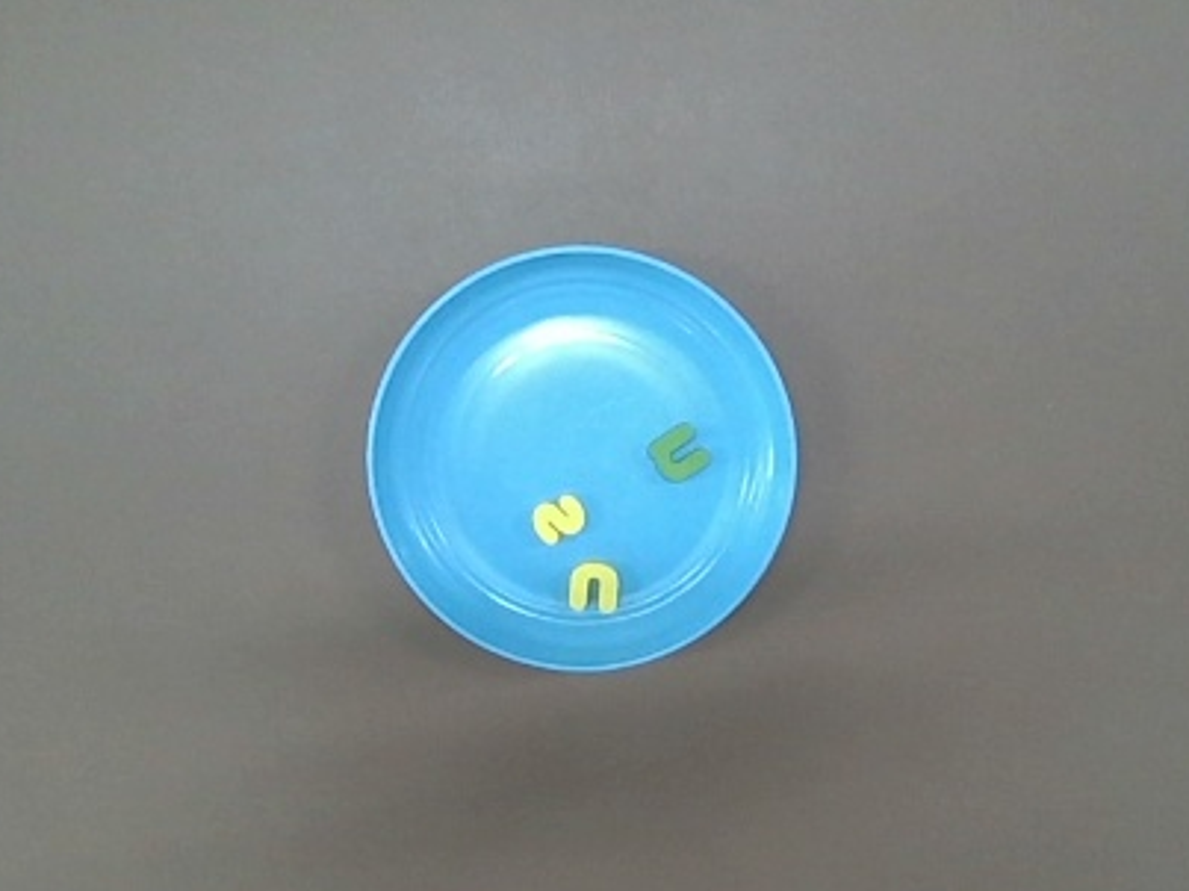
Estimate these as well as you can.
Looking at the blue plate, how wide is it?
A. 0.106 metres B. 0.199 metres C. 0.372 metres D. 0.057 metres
B.
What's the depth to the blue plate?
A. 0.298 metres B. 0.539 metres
B.
